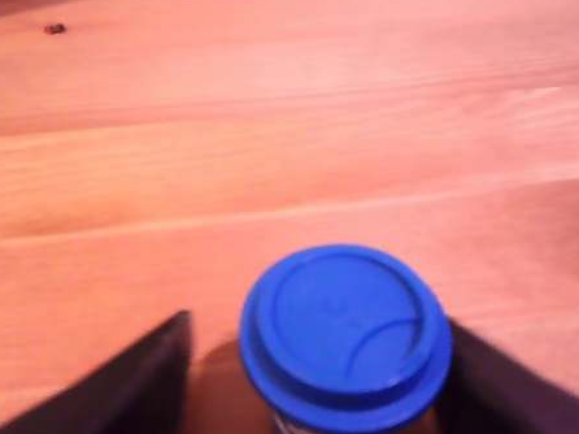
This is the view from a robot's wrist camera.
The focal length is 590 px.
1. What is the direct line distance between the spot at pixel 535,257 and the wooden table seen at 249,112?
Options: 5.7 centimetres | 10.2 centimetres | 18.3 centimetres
10.2 centimetres
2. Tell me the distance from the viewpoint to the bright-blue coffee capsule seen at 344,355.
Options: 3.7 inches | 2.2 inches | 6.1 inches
3.7 inches
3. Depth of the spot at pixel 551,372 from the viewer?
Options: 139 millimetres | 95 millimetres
139 millimetres
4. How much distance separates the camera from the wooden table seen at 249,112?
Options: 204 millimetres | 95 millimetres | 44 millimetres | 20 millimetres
204 millimetres
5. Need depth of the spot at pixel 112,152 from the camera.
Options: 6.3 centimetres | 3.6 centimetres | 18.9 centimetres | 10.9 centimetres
18.9 centimetres
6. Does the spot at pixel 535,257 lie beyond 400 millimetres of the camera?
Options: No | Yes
No
